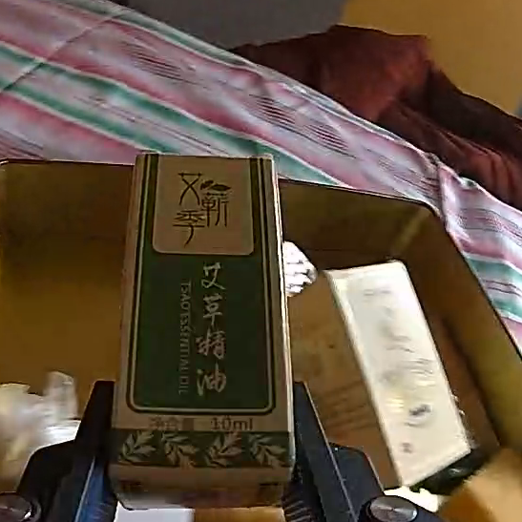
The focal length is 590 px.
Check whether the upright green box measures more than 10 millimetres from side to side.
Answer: Yes.
